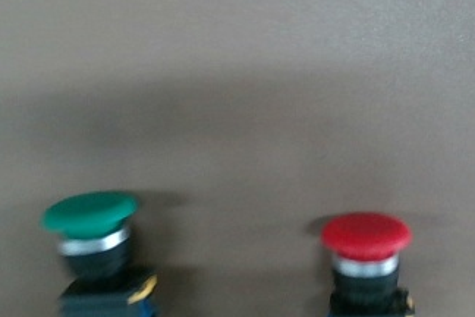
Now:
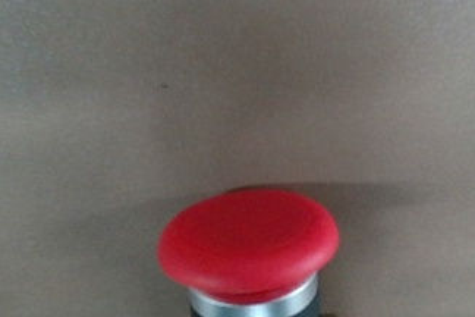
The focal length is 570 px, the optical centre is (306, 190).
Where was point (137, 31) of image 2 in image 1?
[310, 131]
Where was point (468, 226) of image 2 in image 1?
[470, 239]
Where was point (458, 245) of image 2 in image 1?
[464, 249]
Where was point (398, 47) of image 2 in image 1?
[437, 145]
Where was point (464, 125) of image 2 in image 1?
[469, 185]
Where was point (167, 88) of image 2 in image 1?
[321, 159]
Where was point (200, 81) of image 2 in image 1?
[337, 156]
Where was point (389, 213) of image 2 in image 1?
[429, 229]
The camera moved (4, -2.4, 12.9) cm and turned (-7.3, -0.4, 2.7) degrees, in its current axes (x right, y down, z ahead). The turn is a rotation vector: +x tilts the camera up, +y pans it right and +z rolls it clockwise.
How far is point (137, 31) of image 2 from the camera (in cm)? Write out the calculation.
Same point in image 1: (310, 131)
Lens distortion: small
With the camera's turn undone = (310, 131) rotated by (7.3, 0.4, -2.7) degrees = (310, 56)
Disparity in x = 310 - 137 = 173 px
Pixels from centre = 310 - 306 = 4 px
Depth = (focal length * move right - pixels from centre * move ahead) / disparity = (570 * 4 - 4 * 12.9) / 173 = (2280 - 51.6) / 173 = 2228.4 / 173 = 12.9 cm
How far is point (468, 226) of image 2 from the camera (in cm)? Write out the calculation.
Same point in image 1: (470, 239)
Lens distortion: small
With the camera's turn undone = (470, 239) rotated by (7.3, 0.4, -2.7) degrees = (474, 158)
Disparity in y = 158 - 226 = -68 px
Pixels from centre = 158 - 190 = -32 px
Depth = (focal length * move down - pixels from centre * move ahead) / disparity = (570 * (-2.4) - (-32) * 12.9) / (-68) = (-1368 - (-412.8)) / (-68) = -955.2 / (-68) = 14.0 cm
